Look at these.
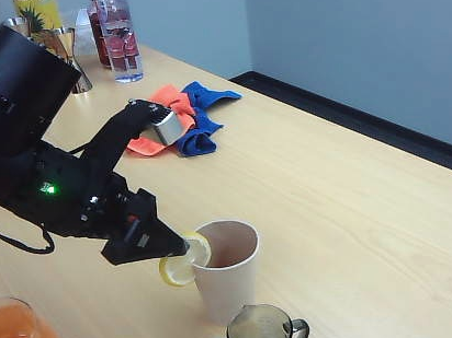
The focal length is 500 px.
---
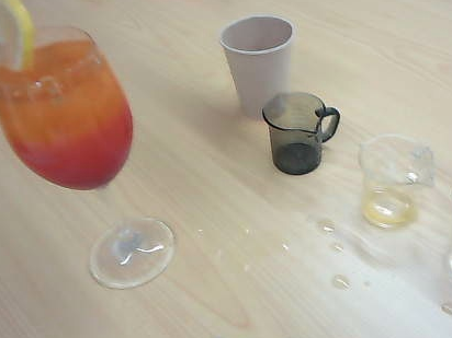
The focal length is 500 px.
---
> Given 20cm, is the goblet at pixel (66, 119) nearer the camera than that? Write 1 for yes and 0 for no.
0
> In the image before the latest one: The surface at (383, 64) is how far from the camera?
That's 209cm.
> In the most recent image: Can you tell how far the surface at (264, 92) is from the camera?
The depth is 52cm.
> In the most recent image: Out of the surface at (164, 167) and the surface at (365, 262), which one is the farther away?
The surface at (164, 167) is the more distant one.
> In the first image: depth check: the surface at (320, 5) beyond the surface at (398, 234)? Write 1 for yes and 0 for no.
1
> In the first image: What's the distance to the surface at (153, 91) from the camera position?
Looks like 105cm.
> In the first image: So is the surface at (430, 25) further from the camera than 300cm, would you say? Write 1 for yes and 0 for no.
0
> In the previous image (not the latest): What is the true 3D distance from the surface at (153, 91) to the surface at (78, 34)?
About 28cm, straight-line.
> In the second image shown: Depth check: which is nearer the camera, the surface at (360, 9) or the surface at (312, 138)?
The closer one is the surface at (312, 138).
